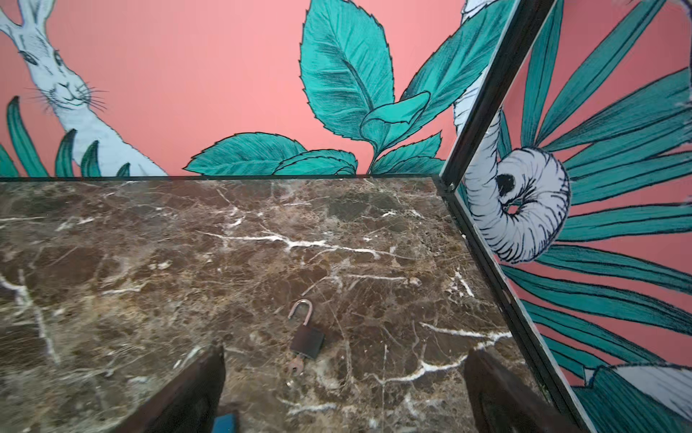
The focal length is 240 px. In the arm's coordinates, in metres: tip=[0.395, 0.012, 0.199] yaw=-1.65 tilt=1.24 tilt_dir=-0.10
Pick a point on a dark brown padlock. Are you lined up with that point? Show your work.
Dark brown padlock: at (306, 339)
Spot straight below the gripper: (326, 432)
Gap right in the picture ≈ -0.026 m
Gap up in the picture ≈ 0.075 m
Picture right, in the arm's axes = (cos(yaw), sin(yaw)) = (cos(-1.65), sin(-1.65)) = (-0.079, -0.997)
Picture up, in the arm's axes = (-sin(yaw), cos(yaw)) = (0.997, -0.079)
Move = gap right × picture right + gap up × picture up = -0.026 × (-0.079, -0.997) + 0.075 × (0.997, -0.079) = (0.077, 0.020) m
Target = tip + move = (0.395, 0.012) + (0.077, 0.020) = (0.472, 0.032) m
Length of the move = √(0.077² + 0.020²) = 0.080 m
Lined up (within 0.02 m)? 0.080 ≥ 0.02, so no
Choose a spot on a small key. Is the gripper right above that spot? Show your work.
Small key: at (296, 365)
Spot straight below the gripper: (326, 432)
Gap right in the picture ≈ -0.035 m
Gap up in the picture ≈ 0.052 m
Picture right, in the arm's axes = (cos(yaw), sin(yaw)) = (cos(-1.65), sin(-1.65)) = (-0.079, -0.997)
Picture up, in the arm's axes = (-sin(yaw), cos(yaw)) = (0.997, -0.079)
Move = gap right × picture right + gap up × picture up = -0.035 × (-0.079, -0.997) + 0.052 × (0.997, -0.079) = (0.055, 0.031) m
Target = tip + move = (0.395, 0.012) + (0.055, 0.031) = (0.450, 0.043) m
Length of the move = √(0.055² + 0.031²) = 0.063 m
Lined up (within 0.02 m)? 0.063 ≥ 0.02, so no
